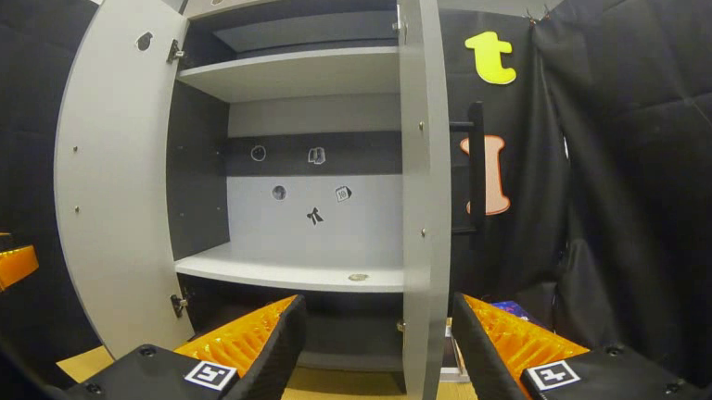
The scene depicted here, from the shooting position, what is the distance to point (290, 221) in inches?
30.73

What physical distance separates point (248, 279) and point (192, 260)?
17.0 cm

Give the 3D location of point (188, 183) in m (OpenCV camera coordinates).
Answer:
(-0.371, -0.033, 0.586)

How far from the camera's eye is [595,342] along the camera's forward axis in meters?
0.690

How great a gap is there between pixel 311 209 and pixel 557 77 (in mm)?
1012

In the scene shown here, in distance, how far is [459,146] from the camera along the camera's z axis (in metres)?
0.956

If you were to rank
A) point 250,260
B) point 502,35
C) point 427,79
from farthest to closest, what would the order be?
point 502,35 > point 250,260 > point 427,79

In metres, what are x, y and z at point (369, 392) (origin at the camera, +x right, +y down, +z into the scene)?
(0.016, 0.462, 0.508)

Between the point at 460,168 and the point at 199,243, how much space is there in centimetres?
82.8

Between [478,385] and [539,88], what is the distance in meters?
1.196

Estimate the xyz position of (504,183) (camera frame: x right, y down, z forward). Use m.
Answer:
(0.525, -0.058, 0.960)

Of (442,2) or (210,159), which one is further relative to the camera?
(442,2)

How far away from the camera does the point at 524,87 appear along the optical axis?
36.55 inches

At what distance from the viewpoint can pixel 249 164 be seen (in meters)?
0.777

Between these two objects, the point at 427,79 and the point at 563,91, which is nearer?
the point at 427,79

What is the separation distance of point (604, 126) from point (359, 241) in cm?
84.7

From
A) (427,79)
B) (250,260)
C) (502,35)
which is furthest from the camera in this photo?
(502,35)

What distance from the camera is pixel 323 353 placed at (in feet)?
1.567

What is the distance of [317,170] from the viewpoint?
76.1 cm

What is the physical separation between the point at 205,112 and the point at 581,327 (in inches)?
55.74

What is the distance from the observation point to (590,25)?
571 millimetres

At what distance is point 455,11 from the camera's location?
3.106ft
